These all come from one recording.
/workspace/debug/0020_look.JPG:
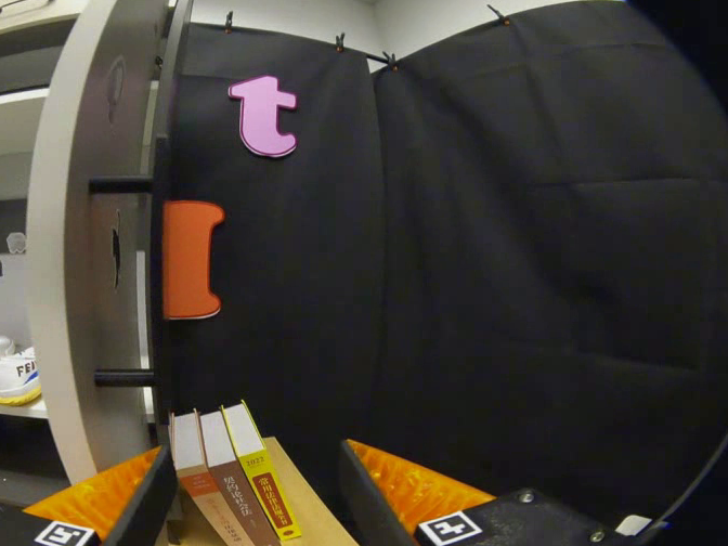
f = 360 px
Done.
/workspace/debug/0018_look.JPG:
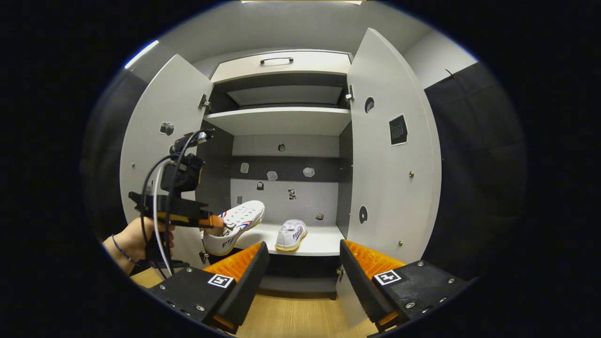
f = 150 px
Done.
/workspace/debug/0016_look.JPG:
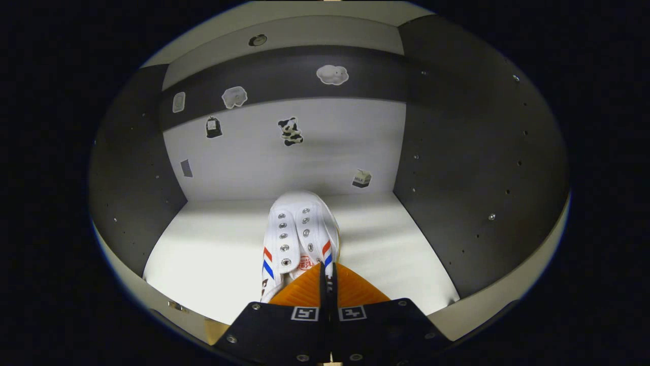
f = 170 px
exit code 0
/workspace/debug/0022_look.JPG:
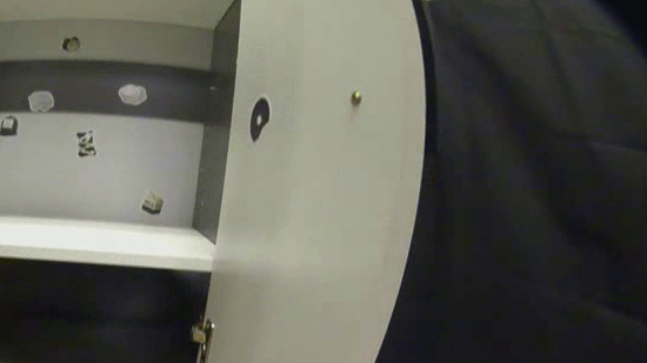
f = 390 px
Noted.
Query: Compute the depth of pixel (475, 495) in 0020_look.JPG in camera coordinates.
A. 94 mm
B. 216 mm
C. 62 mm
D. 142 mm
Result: A.
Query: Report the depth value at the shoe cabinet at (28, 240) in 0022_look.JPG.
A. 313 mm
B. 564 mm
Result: A.
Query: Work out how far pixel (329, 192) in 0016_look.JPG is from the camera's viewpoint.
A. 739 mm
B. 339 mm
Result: B.
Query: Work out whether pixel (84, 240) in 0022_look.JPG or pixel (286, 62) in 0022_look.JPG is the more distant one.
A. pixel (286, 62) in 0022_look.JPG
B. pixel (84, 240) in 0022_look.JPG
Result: B.
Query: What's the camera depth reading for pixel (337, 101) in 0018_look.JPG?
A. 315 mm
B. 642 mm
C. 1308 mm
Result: B.
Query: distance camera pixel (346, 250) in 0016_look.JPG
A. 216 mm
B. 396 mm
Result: A.
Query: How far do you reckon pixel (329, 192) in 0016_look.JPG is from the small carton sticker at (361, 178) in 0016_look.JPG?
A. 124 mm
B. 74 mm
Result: B.
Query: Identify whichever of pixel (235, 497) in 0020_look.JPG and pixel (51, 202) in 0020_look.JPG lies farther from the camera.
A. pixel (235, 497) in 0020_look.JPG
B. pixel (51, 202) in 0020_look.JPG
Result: A.
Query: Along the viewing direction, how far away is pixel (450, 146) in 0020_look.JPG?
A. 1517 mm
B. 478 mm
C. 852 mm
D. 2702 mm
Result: C.
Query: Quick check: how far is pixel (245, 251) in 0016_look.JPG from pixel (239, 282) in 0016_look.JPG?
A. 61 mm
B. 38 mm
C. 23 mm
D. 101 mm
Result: A.
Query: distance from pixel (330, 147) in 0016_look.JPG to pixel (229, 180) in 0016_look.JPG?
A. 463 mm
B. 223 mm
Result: B.
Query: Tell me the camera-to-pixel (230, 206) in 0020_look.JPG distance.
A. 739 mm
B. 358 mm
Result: A.
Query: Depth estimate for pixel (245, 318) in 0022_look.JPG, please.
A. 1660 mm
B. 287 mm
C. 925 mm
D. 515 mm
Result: B.
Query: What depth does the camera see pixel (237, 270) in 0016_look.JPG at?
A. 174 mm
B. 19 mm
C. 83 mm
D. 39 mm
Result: A.
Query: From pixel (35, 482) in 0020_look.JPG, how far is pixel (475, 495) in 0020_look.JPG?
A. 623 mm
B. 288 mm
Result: A.
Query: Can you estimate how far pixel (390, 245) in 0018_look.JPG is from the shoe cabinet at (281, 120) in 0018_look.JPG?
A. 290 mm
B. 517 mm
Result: B.
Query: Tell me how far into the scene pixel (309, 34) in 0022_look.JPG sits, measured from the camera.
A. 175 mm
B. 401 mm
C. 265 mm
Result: C.
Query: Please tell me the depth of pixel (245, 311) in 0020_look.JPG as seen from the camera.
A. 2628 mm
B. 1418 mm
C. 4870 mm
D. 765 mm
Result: D.
